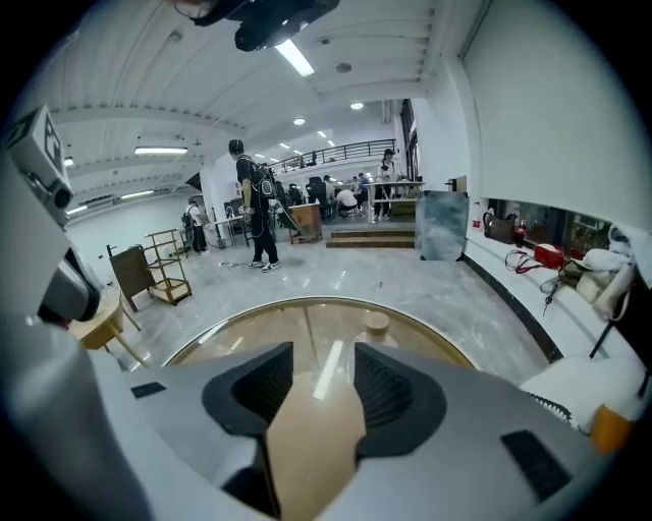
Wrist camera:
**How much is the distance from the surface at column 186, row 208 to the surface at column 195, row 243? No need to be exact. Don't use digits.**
one hundred two centimetres

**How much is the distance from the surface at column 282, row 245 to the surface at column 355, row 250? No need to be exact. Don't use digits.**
one hundred sixty centimetres

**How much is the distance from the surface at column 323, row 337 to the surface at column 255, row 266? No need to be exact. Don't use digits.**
one hundred ninety-nine centimetres

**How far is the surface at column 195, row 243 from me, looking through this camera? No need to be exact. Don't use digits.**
three hundred fifty-seven centimetres

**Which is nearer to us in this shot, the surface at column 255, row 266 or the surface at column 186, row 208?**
the surface at column 255, row 266

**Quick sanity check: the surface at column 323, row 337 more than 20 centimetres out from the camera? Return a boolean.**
true

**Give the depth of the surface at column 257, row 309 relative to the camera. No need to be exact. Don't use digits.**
forty centimetres

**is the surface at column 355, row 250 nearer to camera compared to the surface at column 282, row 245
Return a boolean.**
true

